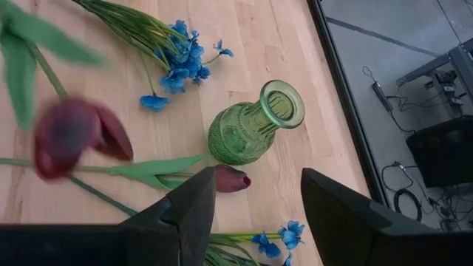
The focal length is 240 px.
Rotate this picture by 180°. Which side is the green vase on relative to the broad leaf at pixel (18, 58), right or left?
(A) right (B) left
B
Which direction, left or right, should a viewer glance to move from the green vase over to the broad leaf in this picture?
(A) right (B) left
B
